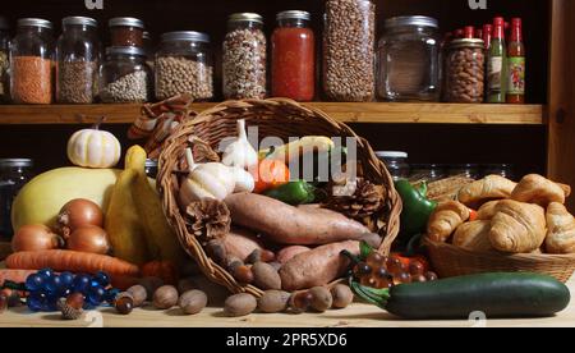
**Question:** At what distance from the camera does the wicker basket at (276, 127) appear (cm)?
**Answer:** 138.7 centimetres

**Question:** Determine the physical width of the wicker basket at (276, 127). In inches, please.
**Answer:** 12.0 inches

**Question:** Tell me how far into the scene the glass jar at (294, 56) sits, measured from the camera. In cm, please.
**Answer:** 170.2 centimetres

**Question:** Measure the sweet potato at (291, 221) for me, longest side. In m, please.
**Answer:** 0.189 metres

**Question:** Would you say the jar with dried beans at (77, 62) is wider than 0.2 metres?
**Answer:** No

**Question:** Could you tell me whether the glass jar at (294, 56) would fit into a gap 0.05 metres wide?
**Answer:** No

